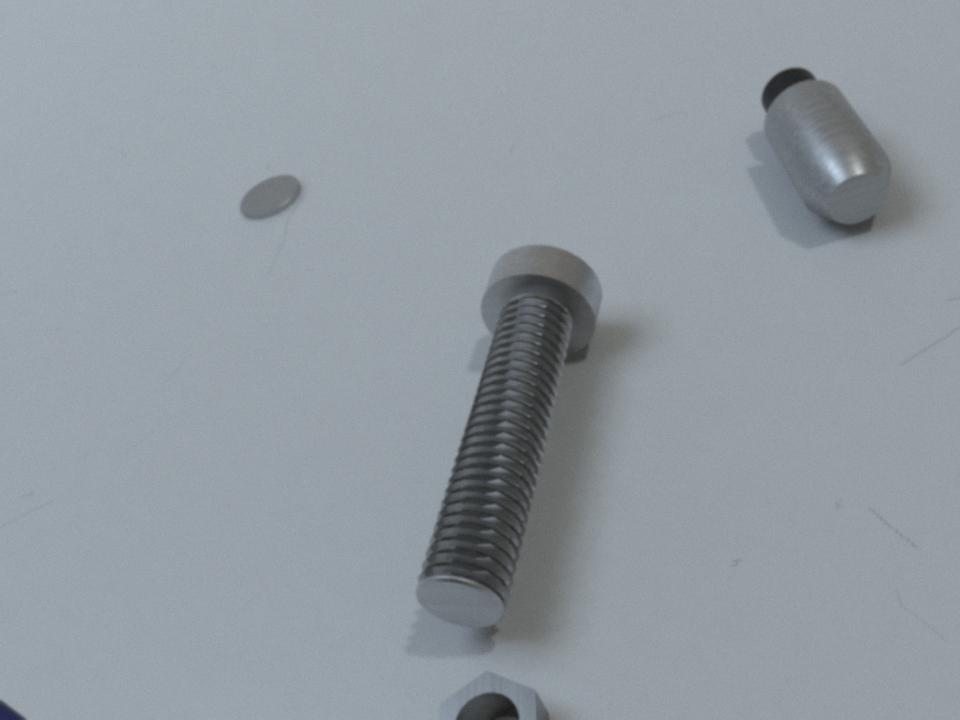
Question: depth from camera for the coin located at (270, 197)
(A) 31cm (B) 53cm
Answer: (A) 31cm

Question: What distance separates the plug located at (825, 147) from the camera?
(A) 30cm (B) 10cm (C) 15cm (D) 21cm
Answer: (D) 21cm

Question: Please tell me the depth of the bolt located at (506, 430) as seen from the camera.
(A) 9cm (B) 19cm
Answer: (B) 19cm

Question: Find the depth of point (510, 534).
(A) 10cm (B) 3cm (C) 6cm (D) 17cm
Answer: (D) 17cm

